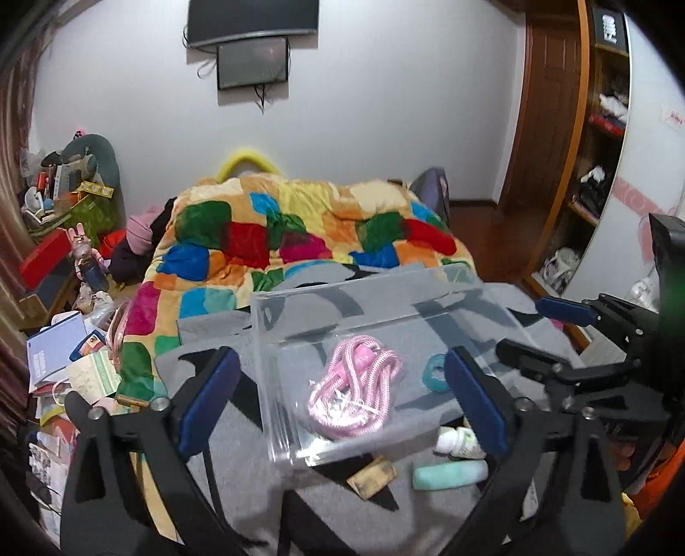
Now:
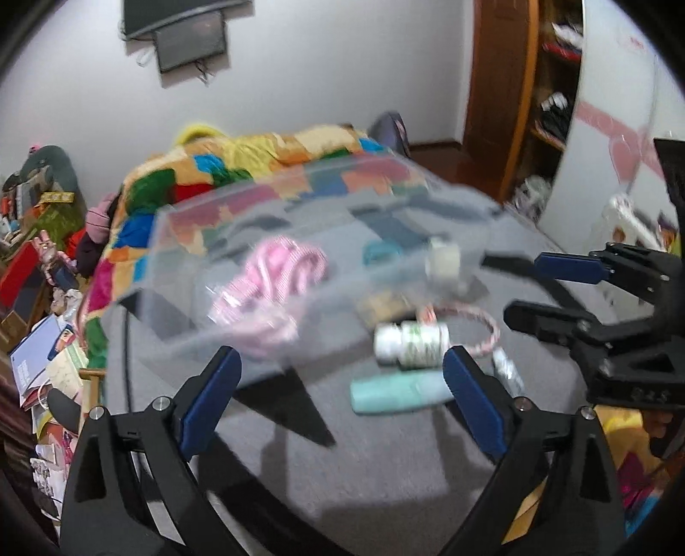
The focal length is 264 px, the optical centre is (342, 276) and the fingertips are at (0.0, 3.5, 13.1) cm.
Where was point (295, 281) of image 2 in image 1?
[378, 381]
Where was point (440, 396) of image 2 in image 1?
[477, 478]
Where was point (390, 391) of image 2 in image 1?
[443, 476]
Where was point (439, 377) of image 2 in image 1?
[479, 465]
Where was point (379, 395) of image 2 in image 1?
[435, 478]
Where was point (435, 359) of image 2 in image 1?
[478, 454]
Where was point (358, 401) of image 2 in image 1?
[418, 482]
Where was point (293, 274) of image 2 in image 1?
[377, 375]
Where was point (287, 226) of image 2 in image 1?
[359, 313]
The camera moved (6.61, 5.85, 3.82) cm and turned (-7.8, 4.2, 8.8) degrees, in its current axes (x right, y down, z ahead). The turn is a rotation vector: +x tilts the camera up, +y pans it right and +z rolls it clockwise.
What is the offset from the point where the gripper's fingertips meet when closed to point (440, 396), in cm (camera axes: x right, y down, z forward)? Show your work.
In image 1: (477, 478)
Lens distortion: too large to triangulate
Estimated depth: about 15.0 cm
Right of the camera: about 6.3 cm
Down from the camera: about 7.8 cm
Offset = (right, down, depth) - fingertips = (6.3, 7.8, 15.0) - (0.0, 3.5, 13.1) = (6.3, 4.3, 1.9) cm
Would the fingertips close on that exact spot? no
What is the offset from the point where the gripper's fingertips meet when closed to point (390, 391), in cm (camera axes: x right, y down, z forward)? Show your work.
In image 1: (443, 476)
Lens distortion: too large to triangulate
Estimated depth: about 15.2 cm
Right of the camera: about 3.0 cm
Down from the camera: about 7.3 cm
Offset = (right, down, depth) - fingertips = (3.0, 7.3, 15.2) - (0.0, 3.5, 13.1) = (3.0, 3.8, 2.1) cm
Would the fingertips close on that exact spot? no
